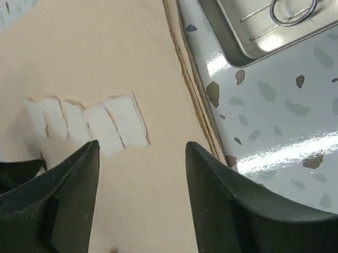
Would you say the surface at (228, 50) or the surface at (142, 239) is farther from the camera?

surface at (142, 239)

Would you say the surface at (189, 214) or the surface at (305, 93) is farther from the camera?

surface at (189, 214)

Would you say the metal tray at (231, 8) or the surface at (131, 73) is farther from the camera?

surface at (131, 73)

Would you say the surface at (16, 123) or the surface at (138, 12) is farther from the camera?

surface at (16, 123)

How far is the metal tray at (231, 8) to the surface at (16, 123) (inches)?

19.6

